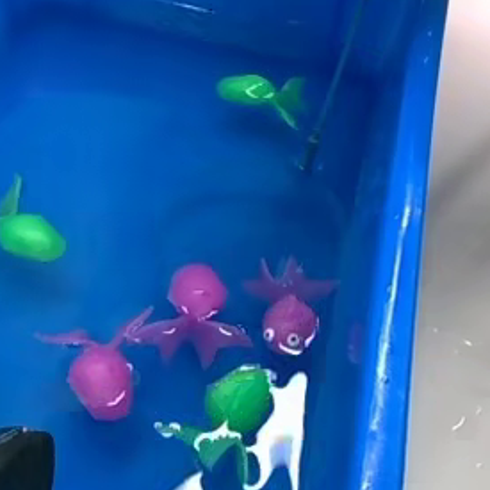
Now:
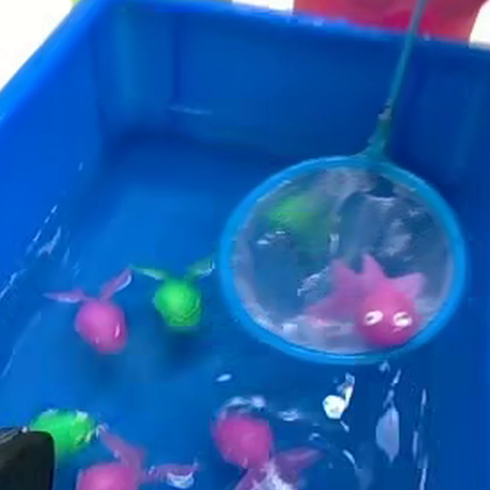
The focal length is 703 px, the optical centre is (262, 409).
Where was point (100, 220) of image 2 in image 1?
[0, 112]
